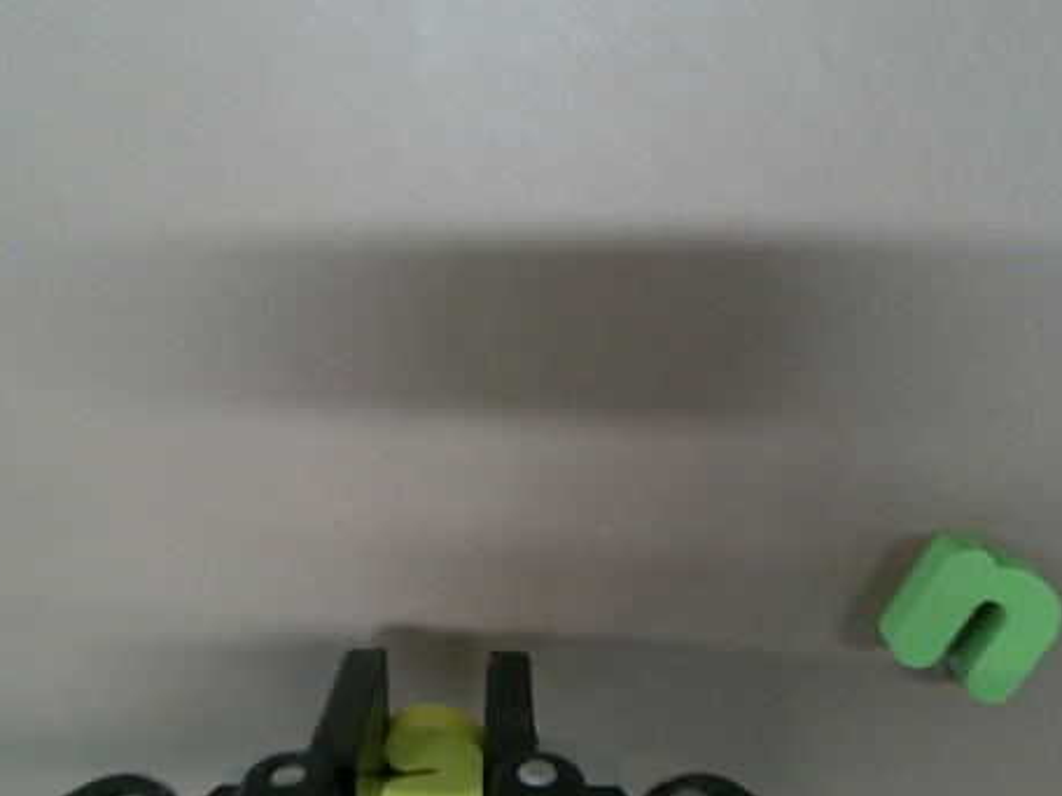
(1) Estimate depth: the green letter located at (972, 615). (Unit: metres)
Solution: 0.160 m
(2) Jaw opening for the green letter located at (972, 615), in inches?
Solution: 1.0 in
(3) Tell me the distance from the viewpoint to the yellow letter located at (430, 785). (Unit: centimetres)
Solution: 14.8 cm
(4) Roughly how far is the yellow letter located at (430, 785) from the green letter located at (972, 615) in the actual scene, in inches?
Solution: 3.9 in
